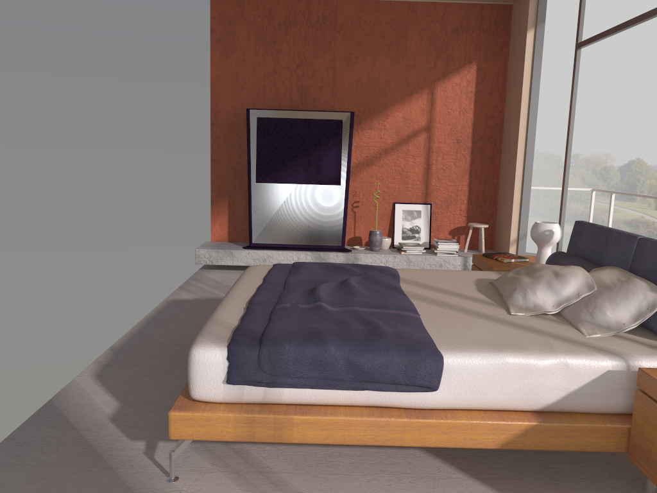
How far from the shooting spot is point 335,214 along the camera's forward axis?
6477mm

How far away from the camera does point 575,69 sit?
515 cm

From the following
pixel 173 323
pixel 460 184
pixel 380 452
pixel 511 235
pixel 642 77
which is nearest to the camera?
pixel 380 452

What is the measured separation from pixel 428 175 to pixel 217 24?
3046 mm

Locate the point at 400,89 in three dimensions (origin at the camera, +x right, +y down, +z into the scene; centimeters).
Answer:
(84, -185, 671)

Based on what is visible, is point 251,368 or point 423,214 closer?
point 251,368

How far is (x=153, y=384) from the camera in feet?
11.0

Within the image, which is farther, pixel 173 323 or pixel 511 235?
pixel 511 235

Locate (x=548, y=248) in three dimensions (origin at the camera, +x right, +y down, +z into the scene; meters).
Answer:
(1.66, 0.02, 4.30)

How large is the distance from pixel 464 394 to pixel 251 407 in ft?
2.91

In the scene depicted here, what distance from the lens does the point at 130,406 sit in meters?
3.04

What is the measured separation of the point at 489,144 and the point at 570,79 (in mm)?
17394

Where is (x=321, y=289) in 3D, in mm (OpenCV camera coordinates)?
(-40, 236, 3096)

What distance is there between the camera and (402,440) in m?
2.34

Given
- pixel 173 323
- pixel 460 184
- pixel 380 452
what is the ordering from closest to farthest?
pixel 380 452 → pixel 173 323 → pixel 460 184

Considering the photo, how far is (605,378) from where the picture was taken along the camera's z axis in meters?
2.36

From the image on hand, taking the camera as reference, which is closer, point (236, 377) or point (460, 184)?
point (236, 377)

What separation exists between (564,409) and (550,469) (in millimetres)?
343

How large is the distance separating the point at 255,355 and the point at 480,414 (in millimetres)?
974

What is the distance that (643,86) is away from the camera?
20.2m

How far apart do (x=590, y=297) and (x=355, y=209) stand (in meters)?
4.24

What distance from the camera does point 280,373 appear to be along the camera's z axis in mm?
2325

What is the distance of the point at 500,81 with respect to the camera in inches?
264
